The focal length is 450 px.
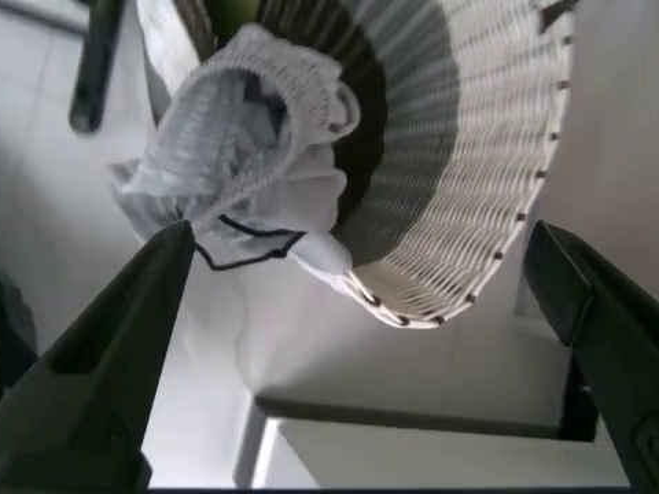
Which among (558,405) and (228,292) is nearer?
(228,292)

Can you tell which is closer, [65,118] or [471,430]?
[65,118]

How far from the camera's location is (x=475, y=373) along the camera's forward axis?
96.8 cm

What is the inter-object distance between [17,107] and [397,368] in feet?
2.53

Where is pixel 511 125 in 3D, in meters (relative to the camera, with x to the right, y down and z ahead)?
(0.183, -0.122, 0.442)

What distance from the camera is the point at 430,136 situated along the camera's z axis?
56.5 centimetres

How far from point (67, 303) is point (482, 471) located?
0.69 m

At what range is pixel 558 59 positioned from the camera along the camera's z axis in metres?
0.39

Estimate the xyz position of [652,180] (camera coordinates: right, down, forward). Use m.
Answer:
(0.614, -0.126, 0.832)

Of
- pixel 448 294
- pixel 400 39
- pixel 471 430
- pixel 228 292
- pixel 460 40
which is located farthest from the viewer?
pixel 471 430

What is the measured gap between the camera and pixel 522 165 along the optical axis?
0.41 meters

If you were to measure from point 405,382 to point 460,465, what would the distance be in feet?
0.72

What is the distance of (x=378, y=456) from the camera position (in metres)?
0.66

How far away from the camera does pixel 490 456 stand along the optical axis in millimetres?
759

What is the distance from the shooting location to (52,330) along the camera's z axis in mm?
641

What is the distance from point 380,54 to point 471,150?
239 millimetres

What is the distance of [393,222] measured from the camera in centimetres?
55.5

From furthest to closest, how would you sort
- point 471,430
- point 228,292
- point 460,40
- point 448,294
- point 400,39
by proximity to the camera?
point 471,430
point 228,292
point 400,39
point 460,40
point 448,294

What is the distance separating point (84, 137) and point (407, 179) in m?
0.47

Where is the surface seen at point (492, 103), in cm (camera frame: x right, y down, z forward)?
(17.3, -15.2, 46.8)

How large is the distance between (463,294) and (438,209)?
0.451 ft

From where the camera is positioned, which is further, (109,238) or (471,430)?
(471,430)

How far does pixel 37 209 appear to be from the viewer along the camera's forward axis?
2.059 ft
